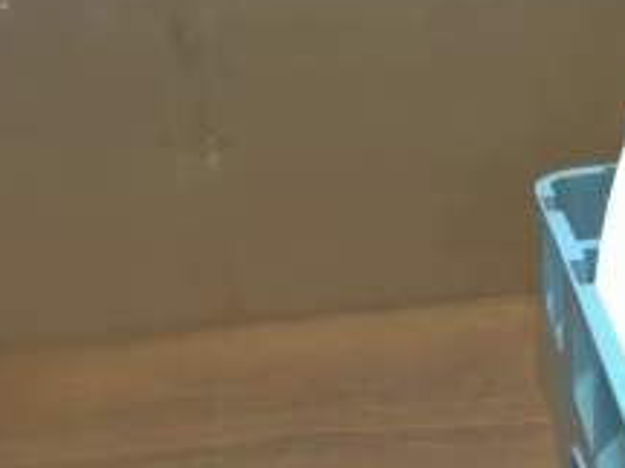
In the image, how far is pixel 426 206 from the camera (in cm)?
60.9

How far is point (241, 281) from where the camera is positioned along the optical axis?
641mm

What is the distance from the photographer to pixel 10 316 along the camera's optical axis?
67.1 centimetres

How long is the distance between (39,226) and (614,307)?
39.0cm

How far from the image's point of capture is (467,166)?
597mm

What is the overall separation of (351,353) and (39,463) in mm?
189

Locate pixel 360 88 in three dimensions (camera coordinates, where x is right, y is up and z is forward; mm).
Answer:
(31, 88, 589)

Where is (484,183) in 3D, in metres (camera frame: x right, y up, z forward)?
(0.111, 0.032, 0.599)

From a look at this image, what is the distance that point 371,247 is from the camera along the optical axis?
2.043ft

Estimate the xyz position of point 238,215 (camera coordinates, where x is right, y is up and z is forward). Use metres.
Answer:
(-0.046, 0.011, 0.625)

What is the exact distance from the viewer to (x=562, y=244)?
0.416 meters

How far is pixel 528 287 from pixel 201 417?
9.23 inches

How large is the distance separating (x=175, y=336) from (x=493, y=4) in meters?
0.299

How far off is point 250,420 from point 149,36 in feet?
0.788

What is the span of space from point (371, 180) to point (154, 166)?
138 mm

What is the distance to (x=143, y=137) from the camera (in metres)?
0.615

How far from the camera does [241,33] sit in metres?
0.586

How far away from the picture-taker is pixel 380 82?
58.6cm
